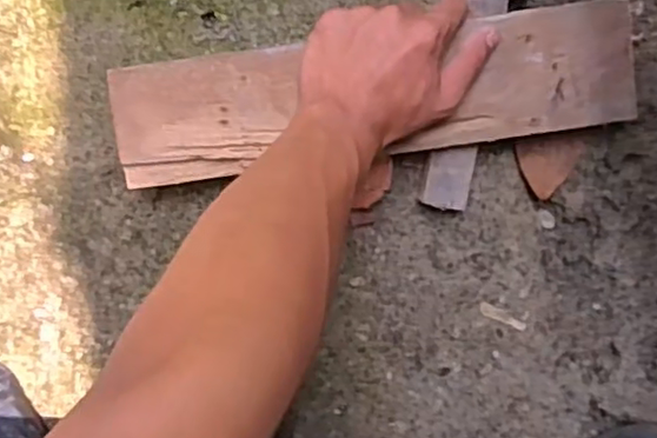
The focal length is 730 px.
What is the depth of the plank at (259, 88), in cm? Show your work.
Endpoints: (115, 135), (635, 58)
Physical size: about 35.6 cm
Apparent size = sqrt((635 - 115)^2 + (135 - 58)^2) = 526 px
Depth = focal length * physical size / apparent size = 730 * 35.6 / 526 = 49.4 cm
